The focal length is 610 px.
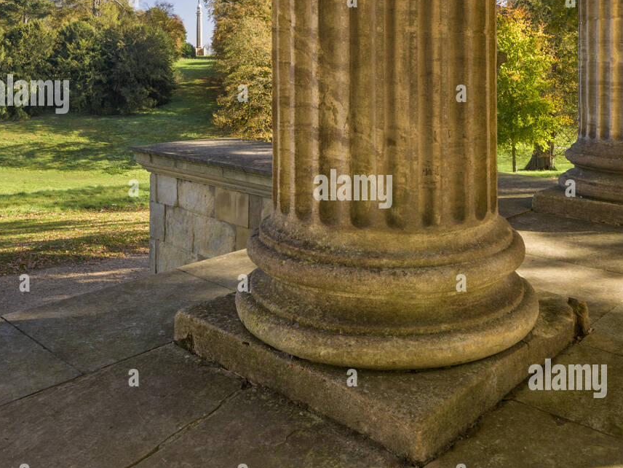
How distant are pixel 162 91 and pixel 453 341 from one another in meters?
51.1

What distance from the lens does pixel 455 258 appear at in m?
2.92

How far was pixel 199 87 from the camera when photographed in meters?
54.4

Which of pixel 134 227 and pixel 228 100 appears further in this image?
pixel 228 100

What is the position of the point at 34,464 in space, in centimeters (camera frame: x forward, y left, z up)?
(258, 113, -94)

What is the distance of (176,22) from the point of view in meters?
72.5

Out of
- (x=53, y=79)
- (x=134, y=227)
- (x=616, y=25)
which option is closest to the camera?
(x=616, y=25)

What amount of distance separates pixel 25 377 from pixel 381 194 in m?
2.13

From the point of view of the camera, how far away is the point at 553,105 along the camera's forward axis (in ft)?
70.9

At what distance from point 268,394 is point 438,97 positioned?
5.54 feet

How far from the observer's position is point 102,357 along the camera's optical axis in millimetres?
3545

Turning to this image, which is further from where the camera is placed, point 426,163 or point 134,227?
point 134,227

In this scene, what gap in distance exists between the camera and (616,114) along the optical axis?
654 cm

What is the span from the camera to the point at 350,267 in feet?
9.64

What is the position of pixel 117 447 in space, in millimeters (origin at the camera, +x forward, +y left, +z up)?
(2668, 824, -911)

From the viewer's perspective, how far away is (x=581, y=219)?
6.85 m

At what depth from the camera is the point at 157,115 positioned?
47.6m

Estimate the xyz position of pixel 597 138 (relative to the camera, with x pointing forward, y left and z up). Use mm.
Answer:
(6791, -3319, 1109)

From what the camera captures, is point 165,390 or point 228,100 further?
point 228,100

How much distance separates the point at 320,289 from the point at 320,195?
0.47 meters

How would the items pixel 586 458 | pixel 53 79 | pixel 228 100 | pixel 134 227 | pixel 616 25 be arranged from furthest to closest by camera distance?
1. pixel 53 79
2. pixel 228 100
3. pixel 134 227
4. pixel 616 25
5. pixel 586 458

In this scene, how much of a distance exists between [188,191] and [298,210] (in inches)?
284

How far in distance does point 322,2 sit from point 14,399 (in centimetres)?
246
